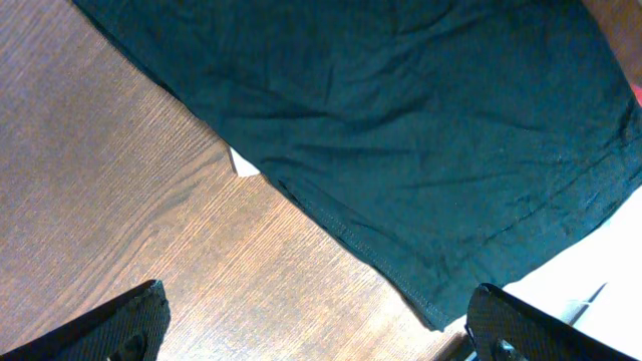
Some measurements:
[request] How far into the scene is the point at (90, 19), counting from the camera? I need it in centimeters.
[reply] Roughly 27.3 cm
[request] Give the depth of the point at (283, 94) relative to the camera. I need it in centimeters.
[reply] Roughly 29.1 cm
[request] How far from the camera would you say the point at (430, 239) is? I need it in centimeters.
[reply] Roughly 32.5 cm
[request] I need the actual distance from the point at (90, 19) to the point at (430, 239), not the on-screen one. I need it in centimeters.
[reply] Roughly 36.6 cm
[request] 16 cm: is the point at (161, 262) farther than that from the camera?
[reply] Yes
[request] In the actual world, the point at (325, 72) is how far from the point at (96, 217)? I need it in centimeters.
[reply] Roughly 25.0 cm
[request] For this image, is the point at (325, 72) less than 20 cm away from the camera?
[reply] No
